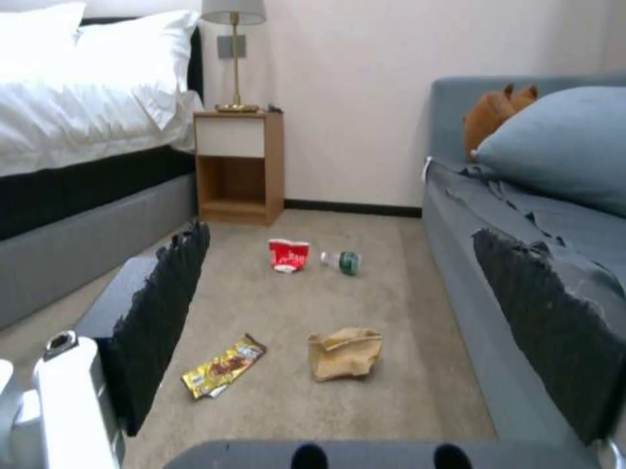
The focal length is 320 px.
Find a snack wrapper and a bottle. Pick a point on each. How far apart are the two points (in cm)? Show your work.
Snack wrapper: pixel (214, 375), depth ~ 73.5 cm
Bottle: pixel (346, 261), depth ~ 118.6 cm
Gap across the image ~ 39.5 cm
Depth gap = 118.6 - 73.5 = 45.1 cm
Straight-line distance = sqrt(gap across the image**2 + depth gap**2) = sqrt(39.5**2 + 45.1**2) = 60.0 cm
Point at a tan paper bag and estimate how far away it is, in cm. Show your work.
Location: (346, 352)
Opposite edges: (308, 358), (381, 347)
Size in pixels = sqrt((381 - 308)**2 + (358 - 347)**2) = 74 px
True size ~ 17.5 cm
Depth = focal length * true size / size in pixels = 320 * 17.5 / 74 = 75.7 cm
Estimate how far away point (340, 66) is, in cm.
175.9
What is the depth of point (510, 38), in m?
1.568
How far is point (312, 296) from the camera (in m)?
1.070
